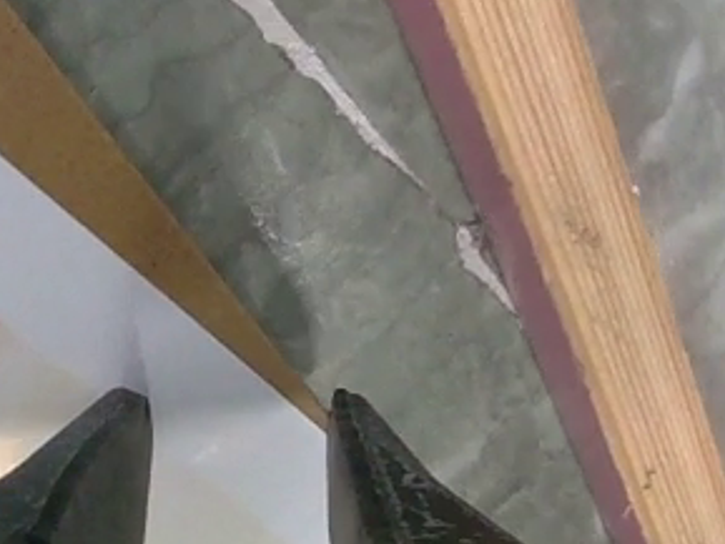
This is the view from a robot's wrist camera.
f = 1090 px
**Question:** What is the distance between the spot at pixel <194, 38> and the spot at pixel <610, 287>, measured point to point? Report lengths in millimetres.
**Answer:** 77 millimetres

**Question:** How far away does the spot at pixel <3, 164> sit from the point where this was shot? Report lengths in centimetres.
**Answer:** 13.0 centimetres

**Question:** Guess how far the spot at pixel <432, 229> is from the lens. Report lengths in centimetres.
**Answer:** 15.8 centimetres

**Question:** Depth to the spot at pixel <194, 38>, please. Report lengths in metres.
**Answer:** 0.136 metres

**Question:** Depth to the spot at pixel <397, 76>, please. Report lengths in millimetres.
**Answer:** 147 millimetres

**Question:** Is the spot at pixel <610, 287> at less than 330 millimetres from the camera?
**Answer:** Yes

